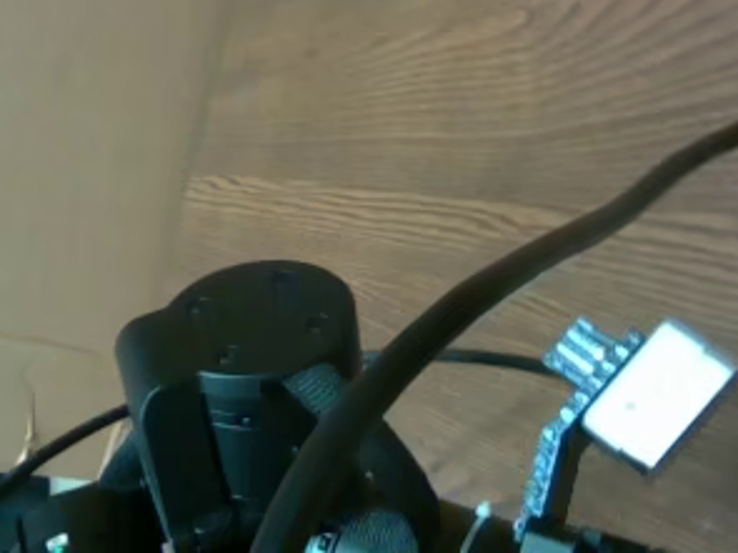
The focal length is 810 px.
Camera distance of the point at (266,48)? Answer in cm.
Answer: 82.9 cm
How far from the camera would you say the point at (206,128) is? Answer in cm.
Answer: 91.1 cm
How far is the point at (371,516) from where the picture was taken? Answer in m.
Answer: 0.246 m
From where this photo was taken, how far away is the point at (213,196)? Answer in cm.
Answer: 85.4 cm
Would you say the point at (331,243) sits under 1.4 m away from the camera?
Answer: yes
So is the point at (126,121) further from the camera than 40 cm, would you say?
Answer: yes
